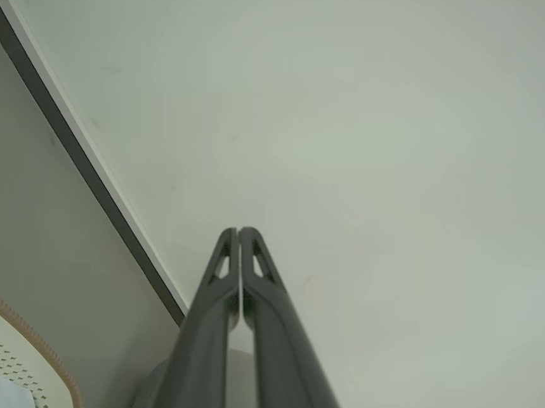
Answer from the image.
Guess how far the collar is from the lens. not in this picture
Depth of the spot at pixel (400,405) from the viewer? ~110 centimeters
